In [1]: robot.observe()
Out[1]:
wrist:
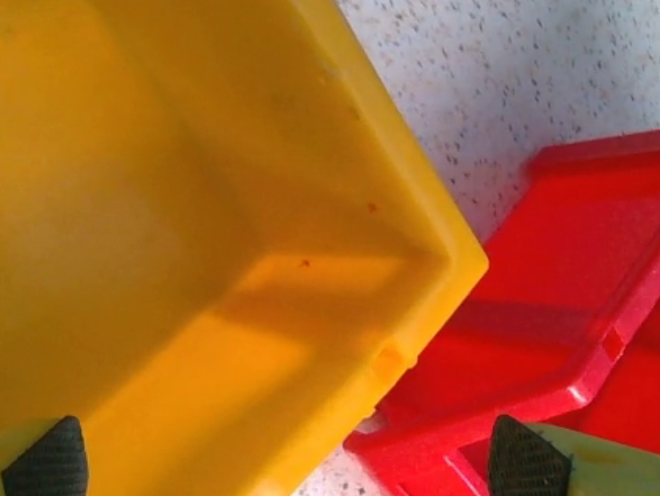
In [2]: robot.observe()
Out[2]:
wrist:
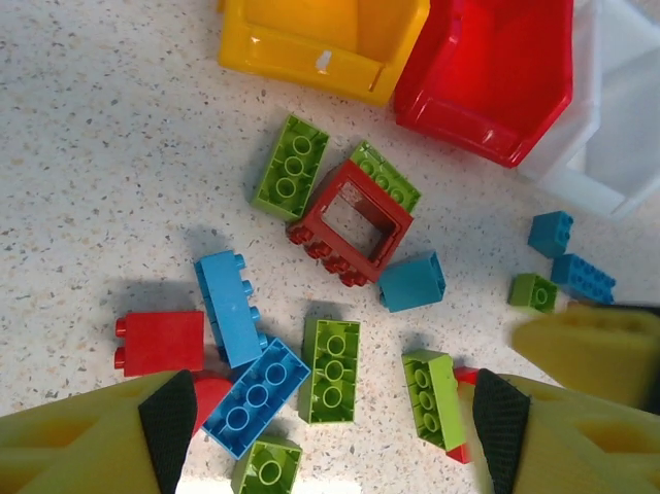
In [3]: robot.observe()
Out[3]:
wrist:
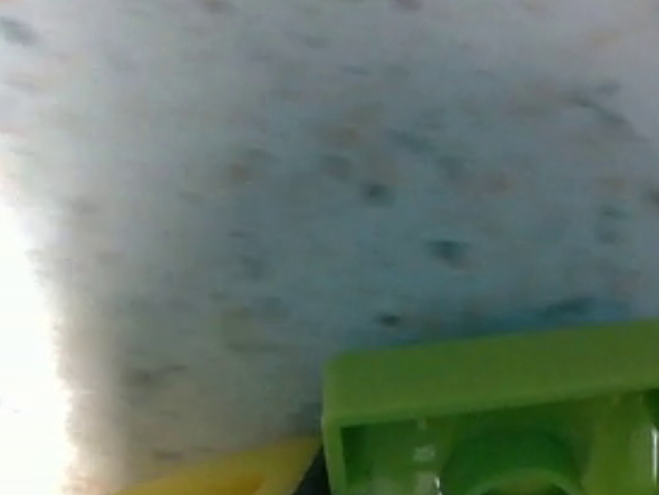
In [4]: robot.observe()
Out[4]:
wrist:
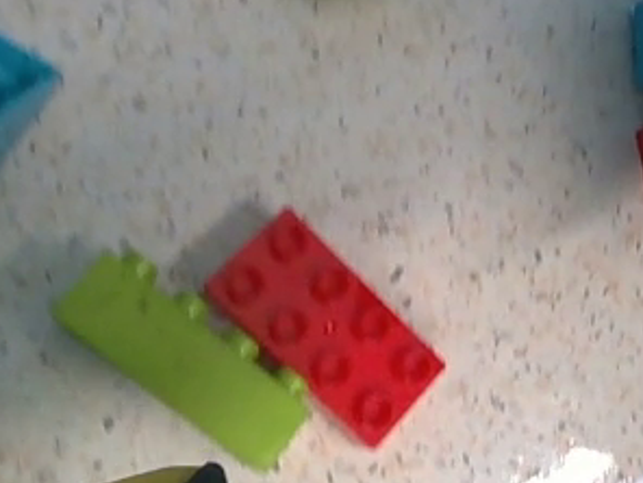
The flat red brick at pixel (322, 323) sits twenty-three centimetres from the camera.
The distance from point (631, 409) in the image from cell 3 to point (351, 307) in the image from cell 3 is three centimetres.
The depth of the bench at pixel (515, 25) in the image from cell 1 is twenty-six centimetres.
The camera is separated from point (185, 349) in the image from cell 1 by seventeen centimetres.
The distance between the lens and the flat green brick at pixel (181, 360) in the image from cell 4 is twenty-one centimetres.
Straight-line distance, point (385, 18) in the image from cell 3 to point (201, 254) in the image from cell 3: three centimetres.
